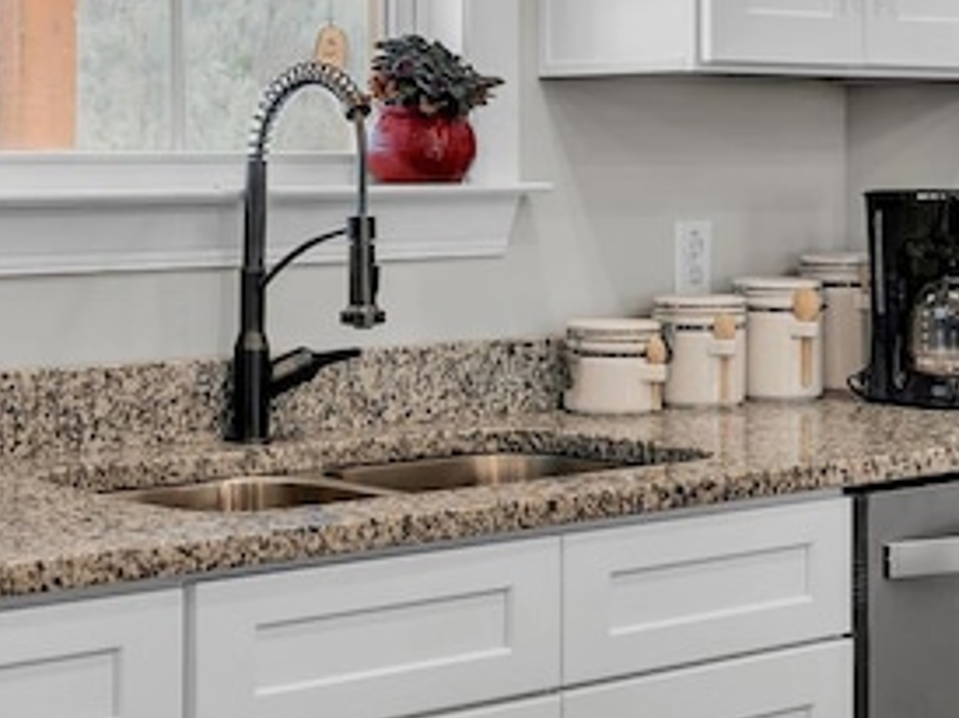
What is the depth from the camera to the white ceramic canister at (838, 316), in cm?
361.5
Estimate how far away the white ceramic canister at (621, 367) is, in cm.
326.6
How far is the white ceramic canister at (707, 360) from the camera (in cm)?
338.9
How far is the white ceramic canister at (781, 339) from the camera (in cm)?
346.5
